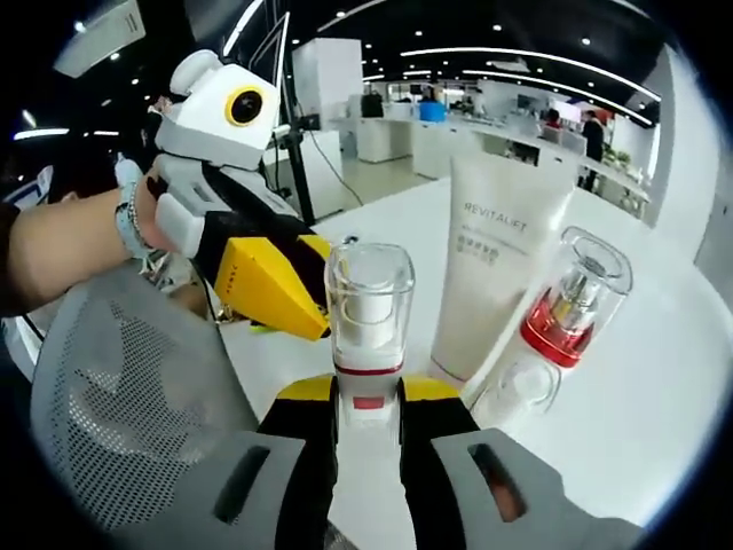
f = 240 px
Seen from the camera, the spot at x=241, y=139 lies at a depth of 119 mm.
For the spot at x=449, y=75 versus the spot at x=471, y=275, the deeper object is the spot at x=449, y=75.
The Euclidean distance from the spot at x=523, y=377 to the spot at x=471, y=275 measures 59 mm.
Of the spot at x=518, y=293 and the spot at x=523, y=377, nearest the camera position is the spot at x=523, y=377.
